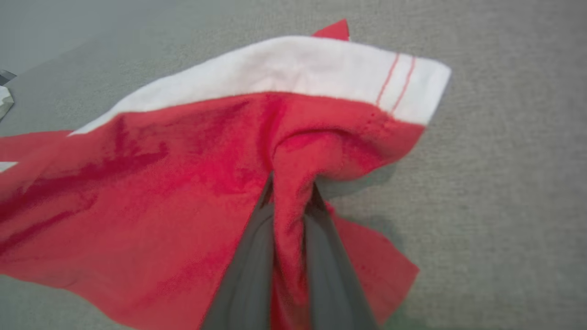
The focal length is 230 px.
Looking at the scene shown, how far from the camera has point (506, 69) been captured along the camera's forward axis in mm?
119

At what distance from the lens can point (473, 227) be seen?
0.331ft

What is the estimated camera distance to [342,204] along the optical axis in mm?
120

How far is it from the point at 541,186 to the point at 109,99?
326 millimetres

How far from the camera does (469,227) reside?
0.333ft

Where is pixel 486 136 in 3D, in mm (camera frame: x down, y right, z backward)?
(-13, 99, -111)

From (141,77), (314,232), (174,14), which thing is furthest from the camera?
(174,14)

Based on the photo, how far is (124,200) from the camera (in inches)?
5.51

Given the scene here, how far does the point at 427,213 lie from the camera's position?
0.354 feet

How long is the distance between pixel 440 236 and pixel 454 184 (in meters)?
0.03

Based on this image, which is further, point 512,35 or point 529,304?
point 512,35

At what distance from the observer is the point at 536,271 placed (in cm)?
8.9

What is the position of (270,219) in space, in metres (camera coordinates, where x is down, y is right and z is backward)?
(0.019, -0.008, -0.076)

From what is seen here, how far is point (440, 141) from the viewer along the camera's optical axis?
11.6 cm

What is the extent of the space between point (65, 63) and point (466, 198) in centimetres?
47.3

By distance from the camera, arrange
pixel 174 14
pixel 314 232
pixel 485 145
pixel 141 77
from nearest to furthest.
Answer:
pixel 314 232 → pixel 485 145 → pixel 141 77 → pixel 174 14

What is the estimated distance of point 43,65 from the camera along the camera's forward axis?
331 mm

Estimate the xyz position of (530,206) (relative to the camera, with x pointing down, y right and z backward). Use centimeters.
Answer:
(2.0, 10.8, -9.7)

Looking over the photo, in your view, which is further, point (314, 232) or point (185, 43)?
point (185, 43)

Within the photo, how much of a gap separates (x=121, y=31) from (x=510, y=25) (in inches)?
15.33

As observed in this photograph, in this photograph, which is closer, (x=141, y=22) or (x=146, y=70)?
(x=146, y=70)

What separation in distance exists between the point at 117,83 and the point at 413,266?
0.955 feet
